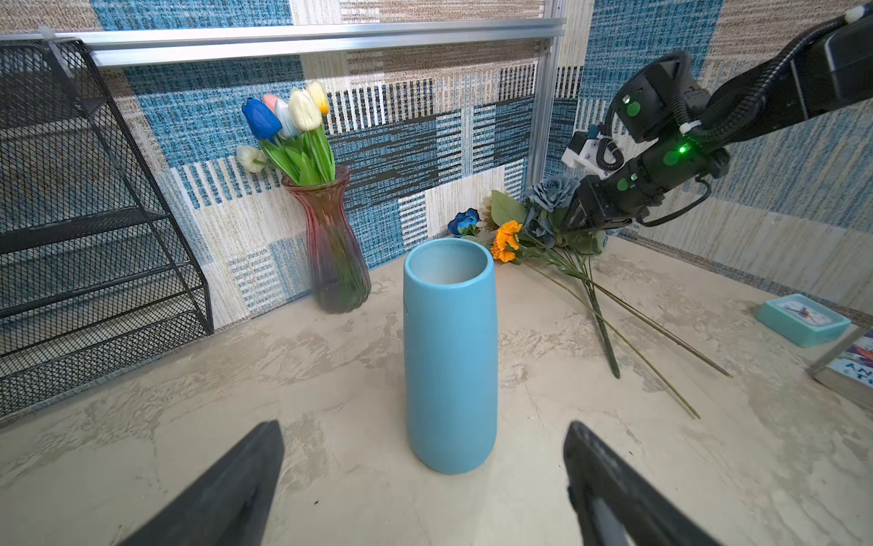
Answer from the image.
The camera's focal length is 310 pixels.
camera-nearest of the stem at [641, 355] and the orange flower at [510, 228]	the stem
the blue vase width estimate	8cm
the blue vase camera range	21cm
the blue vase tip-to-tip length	22cm
